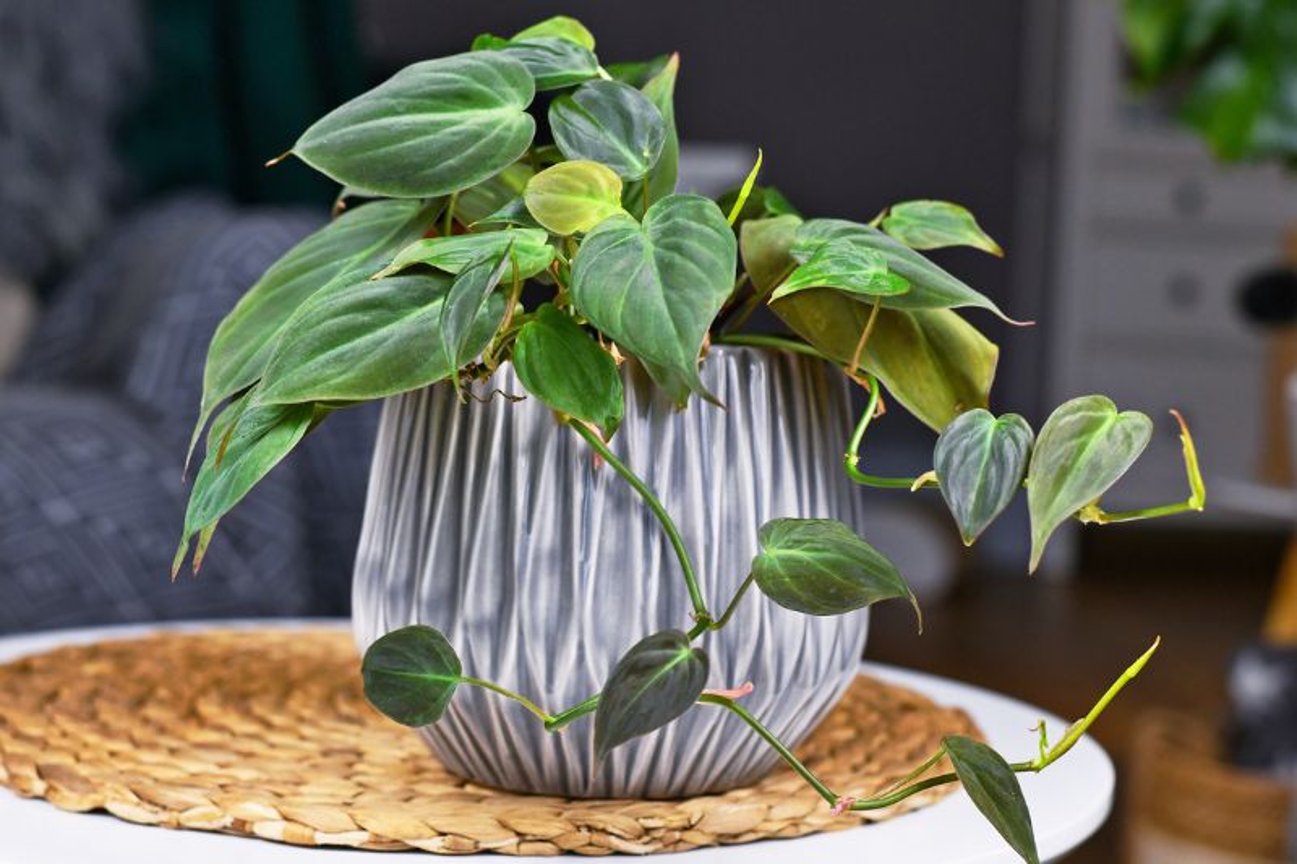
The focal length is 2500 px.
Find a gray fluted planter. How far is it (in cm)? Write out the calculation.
Location: (607, 568)
Edges: (354, 597), (860, 519)
Size in pixels = sqrt((860 - 354)^2 + (597 - 519)^2) = 512 px
Physical size ≈ 17.3 cm
Depth = focal length * physical size / size in pixels = 2500 * 17.3 / 512 = 84.5 cm
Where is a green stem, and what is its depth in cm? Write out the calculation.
Location: (657, 511)
Edges: (577, 420), (710, 620)
Size in pixels = sqrt((710 - 577)^2 + (620 - 420)^2) = 240 px
Physical size ≈ 7.7 cm
Depth = focal length * physical size / size in pixels = 2500 * 7.7 / 240 = 80.2 cm
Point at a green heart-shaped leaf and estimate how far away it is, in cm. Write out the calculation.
Location: (300, 282)
Edges: (190, 444), (420, 201)
Size in pixels = sqrt((420 - 190)^2 + (444 - 201)^2) = 335 px
Physical size ≈ 11.6 cm
Depth = focal length * physical size / size in pixels = 2500 * 11.6 / 335 = 86.6 cm
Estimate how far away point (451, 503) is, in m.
0.848
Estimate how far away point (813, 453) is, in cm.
87.8
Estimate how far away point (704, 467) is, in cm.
84.5
